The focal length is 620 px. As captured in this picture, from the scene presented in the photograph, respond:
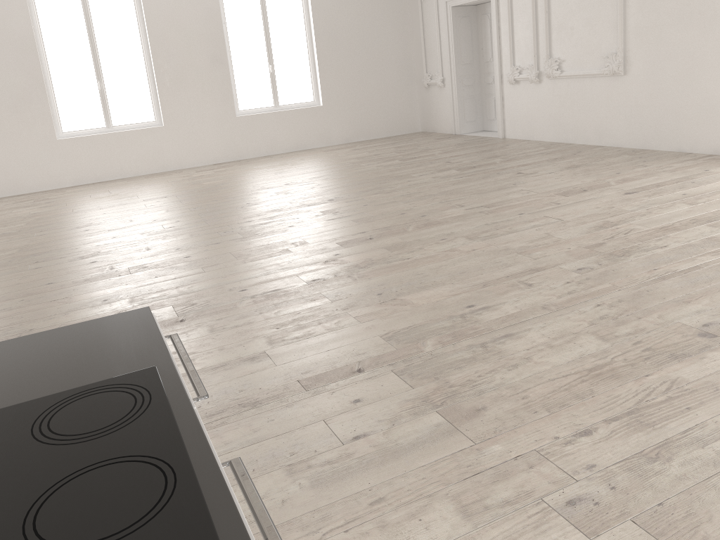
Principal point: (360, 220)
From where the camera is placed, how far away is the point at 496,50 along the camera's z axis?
10.7 metres

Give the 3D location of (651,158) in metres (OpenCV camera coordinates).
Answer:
(3.61, -0.76, 7.70)

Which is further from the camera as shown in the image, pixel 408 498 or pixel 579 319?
pixel 579 319

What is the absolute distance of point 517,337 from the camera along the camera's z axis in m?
3.23

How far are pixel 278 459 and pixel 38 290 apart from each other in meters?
3.41

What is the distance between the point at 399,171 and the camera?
8.69m

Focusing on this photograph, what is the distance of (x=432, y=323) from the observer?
3521 millimetres

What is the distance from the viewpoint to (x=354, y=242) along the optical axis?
534 cm

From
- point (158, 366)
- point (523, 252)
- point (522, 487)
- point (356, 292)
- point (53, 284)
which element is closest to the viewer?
point (158, 366)

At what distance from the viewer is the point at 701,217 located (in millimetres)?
4995

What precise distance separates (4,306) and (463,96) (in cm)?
941

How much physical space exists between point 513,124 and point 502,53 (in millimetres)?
1228

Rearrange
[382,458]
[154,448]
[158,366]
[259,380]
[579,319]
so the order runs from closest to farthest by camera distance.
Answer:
[154,448] → [158,366] → [382,458] → [259,380] → [579,319]

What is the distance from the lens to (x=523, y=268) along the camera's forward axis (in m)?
4.25

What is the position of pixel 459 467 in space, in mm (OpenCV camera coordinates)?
(359, 894, 2245)

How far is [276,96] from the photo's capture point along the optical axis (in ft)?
40.2

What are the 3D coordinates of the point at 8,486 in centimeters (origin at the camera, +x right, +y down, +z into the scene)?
(-51, 39, 90)

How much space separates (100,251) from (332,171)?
4.12 m

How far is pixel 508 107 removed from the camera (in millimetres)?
10816

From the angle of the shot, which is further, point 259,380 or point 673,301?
point 673,301

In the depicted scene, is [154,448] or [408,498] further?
[408,498]

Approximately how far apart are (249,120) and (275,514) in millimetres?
10430

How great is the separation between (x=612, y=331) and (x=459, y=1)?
373 inches
